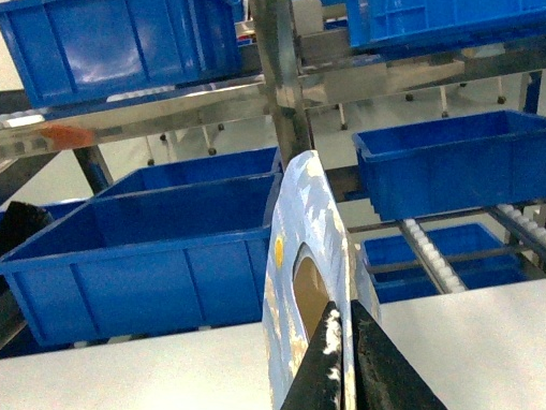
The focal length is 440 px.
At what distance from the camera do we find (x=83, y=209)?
1000mm

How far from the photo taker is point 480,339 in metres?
0.53

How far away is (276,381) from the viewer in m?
0.18

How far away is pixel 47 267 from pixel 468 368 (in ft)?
2.10

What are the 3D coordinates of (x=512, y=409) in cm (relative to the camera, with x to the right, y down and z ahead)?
(26.0, 22.3, 44.5)

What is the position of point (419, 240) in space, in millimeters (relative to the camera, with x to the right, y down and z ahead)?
(314, 76, 903)

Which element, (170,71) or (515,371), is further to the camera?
(170,71)

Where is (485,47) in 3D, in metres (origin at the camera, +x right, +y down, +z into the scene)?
(0.219, -0.163, 0.435)

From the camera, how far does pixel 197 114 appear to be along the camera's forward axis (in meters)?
0.51

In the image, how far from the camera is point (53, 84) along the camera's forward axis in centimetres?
78.9

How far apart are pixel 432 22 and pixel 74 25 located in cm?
59.0

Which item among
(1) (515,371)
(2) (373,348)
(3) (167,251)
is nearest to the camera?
(2) (373,348)

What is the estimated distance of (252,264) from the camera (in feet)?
2.25

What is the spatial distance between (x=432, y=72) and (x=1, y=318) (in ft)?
3.02

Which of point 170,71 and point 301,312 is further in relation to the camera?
point 170,71

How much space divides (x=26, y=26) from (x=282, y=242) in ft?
2.55

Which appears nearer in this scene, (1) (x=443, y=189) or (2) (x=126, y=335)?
(2) (x=126, y=335)

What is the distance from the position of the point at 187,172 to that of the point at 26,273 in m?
0.62

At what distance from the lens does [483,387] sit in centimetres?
47.4

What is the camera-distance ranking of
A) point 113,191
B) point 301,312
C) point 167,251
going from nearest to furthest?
point 301,312 → point 167,251 → point 113,191

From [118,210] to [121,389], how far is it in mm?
527

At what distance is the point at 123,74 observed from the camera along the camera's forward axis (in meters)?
0.77

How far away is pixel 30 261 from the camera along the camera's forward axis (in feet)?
2.33
